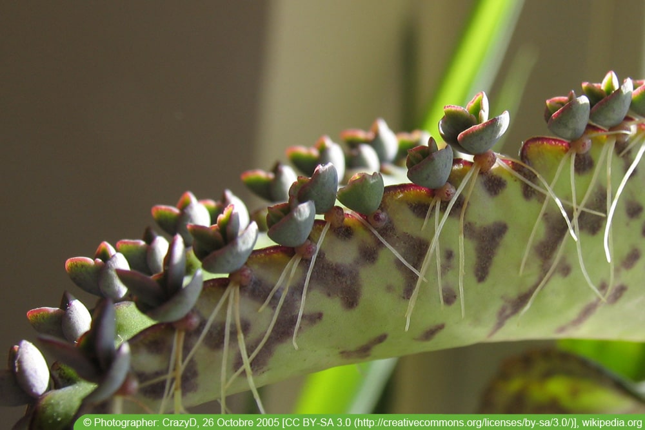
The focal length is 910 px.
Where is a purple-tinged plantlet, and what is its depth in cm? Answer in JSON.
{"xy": [578, 145], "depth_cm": 8.1}
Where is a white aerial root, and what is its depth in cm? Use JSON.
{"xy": [581, 206], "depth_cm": 8.1}
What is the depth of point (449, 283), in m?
0.082
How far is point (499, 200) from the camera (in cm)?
8.1
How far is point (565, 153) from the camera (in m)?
0.081
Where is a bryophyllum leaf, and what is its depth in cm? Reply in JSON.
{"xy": [101, 334], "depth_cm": 6.9}
